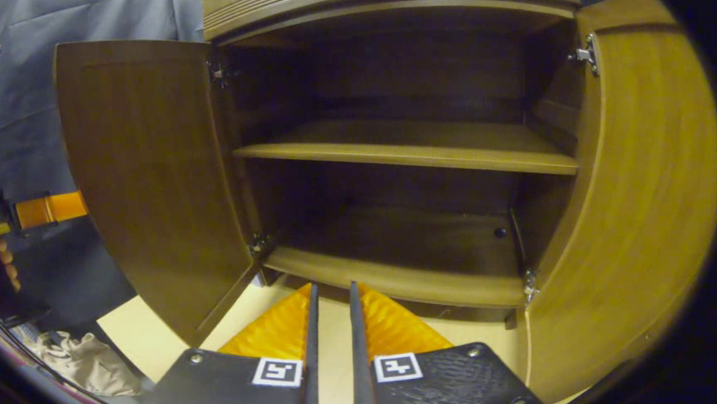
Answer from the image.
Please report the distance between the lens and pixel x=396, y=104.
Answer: approx. 19.8 inches
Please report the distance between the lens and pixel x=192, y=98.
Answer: approx. 10.9 inches
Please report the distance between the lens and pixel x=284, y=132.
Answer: approx. 18.6 inches
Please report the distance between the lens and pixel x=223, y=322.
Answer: approx. 18.4 inches
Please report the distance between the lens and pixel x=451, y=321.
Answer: approx. 18.3 inches
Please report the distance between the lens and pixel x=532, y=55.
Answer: approx. 12.8 inches
